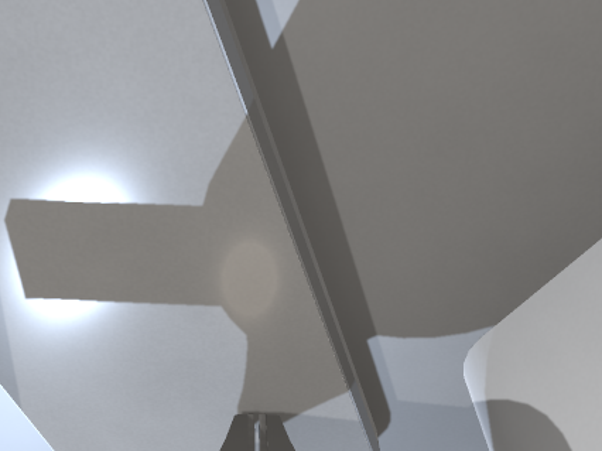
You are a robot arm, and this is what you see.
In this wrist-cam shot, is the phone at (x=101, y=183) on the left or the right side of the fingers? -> Left
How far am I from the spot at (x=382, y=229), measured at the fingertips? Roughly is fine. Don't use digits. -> Five centimetres
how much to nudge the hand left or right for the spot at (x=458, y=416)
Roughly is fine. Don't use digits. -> Right by five centimetres
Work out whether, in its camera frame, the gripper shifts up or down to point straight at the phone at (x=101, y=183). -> Up
